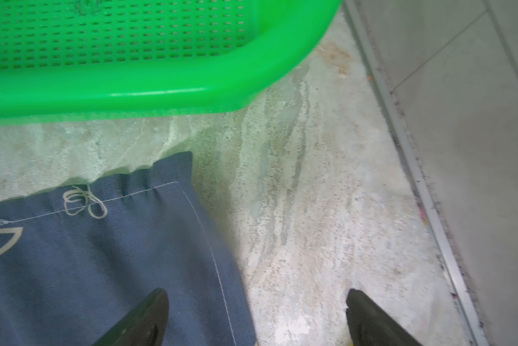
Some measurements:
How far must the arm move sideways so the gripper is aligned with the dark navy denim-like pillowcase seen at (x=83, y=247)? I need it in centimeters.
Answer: About 15.0 cm to the left, I think.
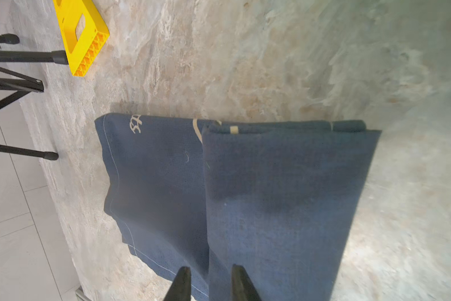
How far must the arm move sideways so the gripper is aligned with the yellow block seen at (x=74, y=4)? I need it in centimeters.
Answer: About 18.6 cm to the left, I think.
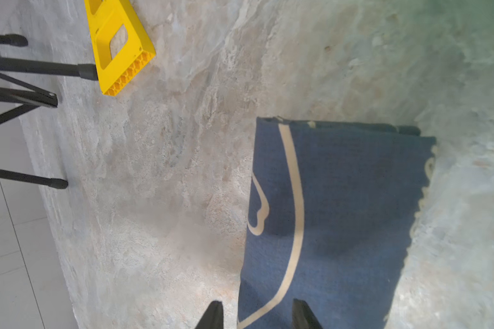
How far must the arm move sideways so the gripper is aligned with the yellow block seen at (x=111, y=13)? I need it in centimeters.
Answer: About 17.3 cm to the left, I think.
